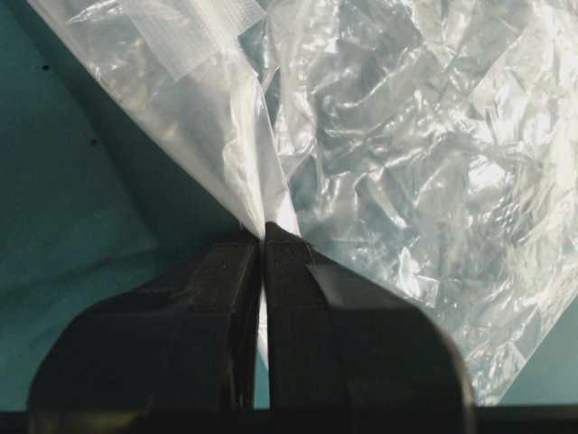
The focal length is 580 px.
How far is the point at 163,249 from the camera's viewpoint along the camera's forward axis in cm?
15.5

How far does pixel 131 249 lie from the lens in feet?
0.431

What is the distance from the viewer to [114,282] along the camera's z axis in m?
0.130

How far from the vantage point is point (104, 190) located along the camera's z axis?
0.125 meters

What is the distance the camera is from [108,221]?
0.416 ft

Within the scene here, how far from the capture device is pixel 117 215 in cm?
12.8

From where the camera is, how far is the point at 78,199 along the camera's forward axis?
0.400 feet

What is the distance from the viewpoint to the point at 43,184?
0.117 meters
